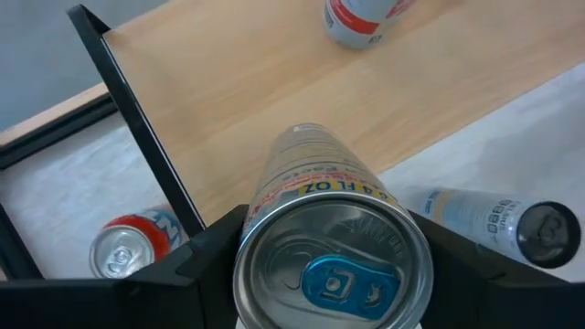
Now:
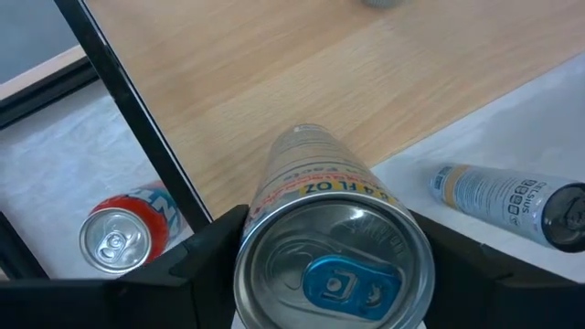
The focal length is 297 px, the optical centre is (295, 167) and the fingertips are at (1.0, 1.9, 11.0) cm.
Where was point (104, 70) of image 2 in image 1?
[122, 104]
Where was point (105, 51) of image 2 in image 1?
[124, 88]
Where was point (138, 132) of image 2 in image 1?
[148, 154]
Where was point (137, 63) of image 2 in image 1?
[150, 98]
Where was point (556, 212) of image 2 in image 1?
[529, 229]
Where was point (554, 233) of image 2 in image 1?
[530, 249]
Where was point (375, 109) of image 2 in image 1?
[356, 135]
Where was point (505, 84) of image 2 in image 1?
[475, 112]
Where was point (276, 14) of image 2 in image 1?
[270, 56]
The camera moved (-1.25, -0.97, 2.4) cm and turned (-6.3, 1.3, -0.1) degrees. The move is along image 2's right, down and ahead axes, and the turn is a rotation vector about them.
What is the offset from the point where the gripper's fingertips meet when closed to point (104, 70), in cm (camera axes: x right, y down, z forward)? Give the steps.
In image 1: (122, 104)
Lens distortion: small
With the camera's turn undone = (122, 104) rotated by (6.3, -1.3, 0.1) degrees = (108, 67)
Shift in x = 108 - 104 = 4 px, too small to triangulate
Estimated depth ≈ 15.8 cm
Right of the camera = (x - centre x) × depth / focal length = (104 - 295) × 15.8 / 297 = -10.2 cm
Down from the camera = (y - centre y) × depth / focal length = (70 - 167) × 15.8 / 297 = -5.2 cm
Offset = (right, down, depth) - fingertips = (-10.2, -5.2, 15.8) - (1.0, 1.9, 11.0) = (-11.2, -7.1, 4.8) cm
Between the fingers? no
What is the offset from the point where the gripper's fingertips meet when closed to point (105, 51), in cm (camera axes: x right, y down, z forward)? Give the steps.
In image 1: (124, 88)
Lens distortion: small
With the camera's turn undone = (124, 88) rotated by (6.3, -1.3, 0.1) degrees = (109, 50)
Shift in x = 109 - 105 = 4 px, too small to triangulate
Estimated depth ≈ 15.7 cm
Right of the camera ≈ -10.2 cm
Down from the camera ≈ -6.2 cm
Offset = (right, down, depth) - fingertips = (-10.2, -6.2, 15.7) - (1.0, 1.9, 11.0) = (-11.2, -8.1, 4.7) cm
Between the fingers? no
